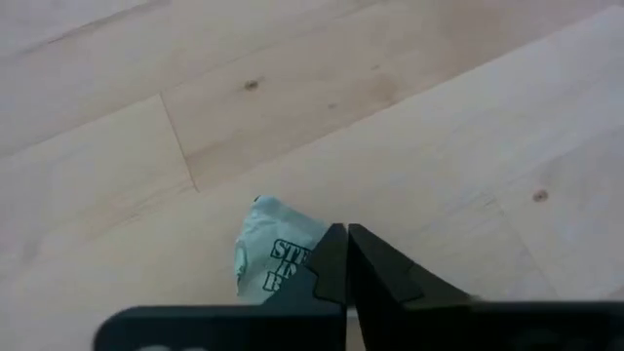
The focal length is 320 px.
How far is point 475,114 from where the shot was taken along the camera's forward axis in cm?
11.2

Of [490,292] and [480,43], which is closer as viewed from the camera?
[490,292]

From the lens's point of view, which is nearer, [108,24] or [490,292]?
[490,292]

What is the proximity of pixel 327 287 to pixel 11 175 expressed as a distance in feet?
0.409

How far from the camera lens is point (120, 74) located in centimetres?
12.1

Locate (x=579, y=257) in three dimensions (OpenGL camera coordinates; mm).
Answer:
(85, -25, -100)

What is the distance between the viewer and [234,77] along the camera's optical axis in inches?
4.69

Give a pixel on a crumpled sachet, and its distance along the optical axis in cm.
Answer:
(273, 255), 9.6 cm

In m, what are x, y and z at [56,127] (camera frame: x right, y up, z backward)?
(-0.097, 0.019, -0.117)

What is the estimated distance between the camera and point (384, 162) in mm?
109

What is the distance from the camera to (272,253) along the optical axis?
0.097 m

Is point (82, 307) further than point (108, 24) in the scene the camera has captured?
No

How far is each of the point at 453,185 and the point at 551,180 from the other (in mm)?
33

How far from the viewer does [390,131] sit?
4.41 inches

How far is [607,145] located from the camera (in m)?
0.108

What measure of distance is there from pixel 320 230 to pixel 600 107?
0.109 metres

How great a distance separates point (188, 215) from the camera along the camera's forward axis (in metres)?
0.107

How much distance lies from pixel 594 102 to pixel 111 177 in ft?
0.573
